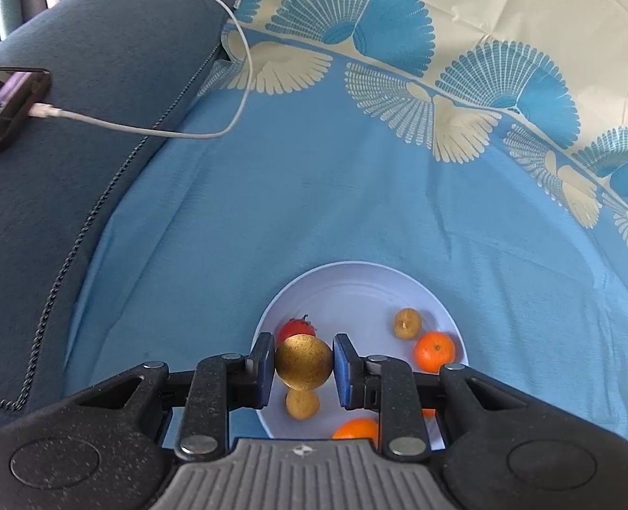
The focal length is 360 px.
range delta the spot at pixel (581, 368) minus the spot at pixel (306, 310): 45 mm
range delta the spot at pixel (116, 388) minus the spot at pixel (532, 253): -333 mm
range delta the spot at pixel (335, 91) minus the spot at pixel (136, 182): 158 mm
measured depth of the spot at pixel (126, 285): 276 mm
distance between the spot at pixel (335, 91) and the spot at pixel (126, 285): 379 mm
